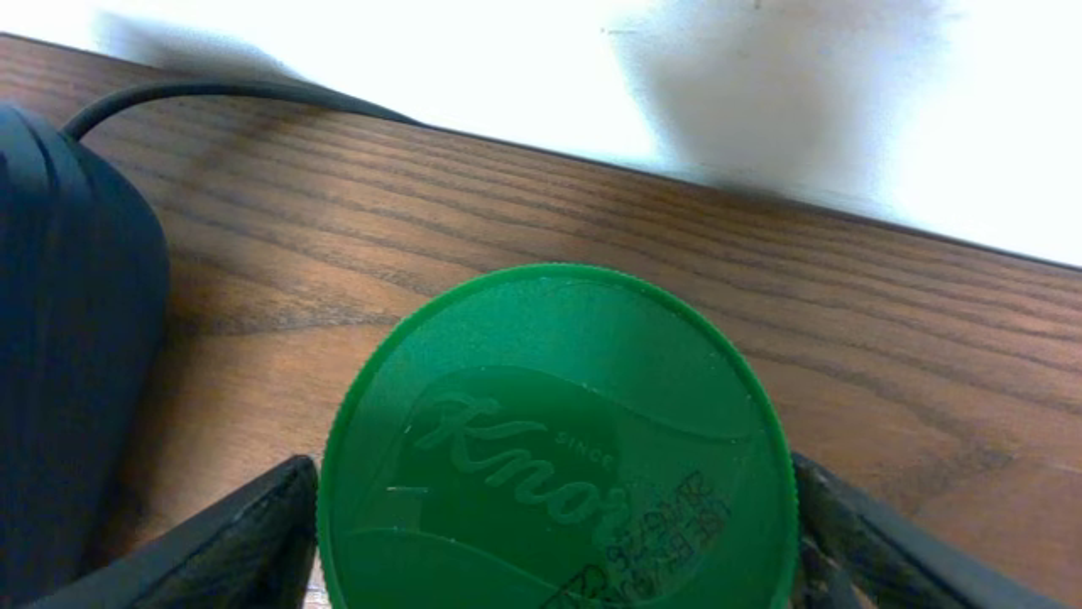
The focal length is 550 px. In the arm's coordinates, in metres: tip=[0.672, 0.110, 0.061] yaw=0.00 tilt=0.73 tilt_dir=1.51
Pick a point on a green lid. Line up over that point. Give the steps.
Green lid: pixel (558, 422)
Where the gripper would land: (534, 503)
Offset right in the picture: about 0.002 m
Offset up in the picture: about 0.011 m
Picture right, in the arm's axes = (cos(yaw), sin(yaw)) = (cos(0.00), sin(0.00)) = (1.000, 0.000)
Picture up, in the arm's axes = (-sin(yaw), cos(yaw)) = (0.000, 1.000)
Move = offset right * picture right + offset up * picture up = 0.002 * (1.000, 0.000) + 0.011 * (0.000, 1.000) = (0.002, 0.011) m
Target = tip + move = (0.672, 0.110) + (0.002, 0.011) = (0.674, 0.121) m
Length of the move = sqrt(0.002^2 + 0.011^2) = 0.011 m
Lined up already (within 0.02 m)? 0.011 < 0.02, so yes
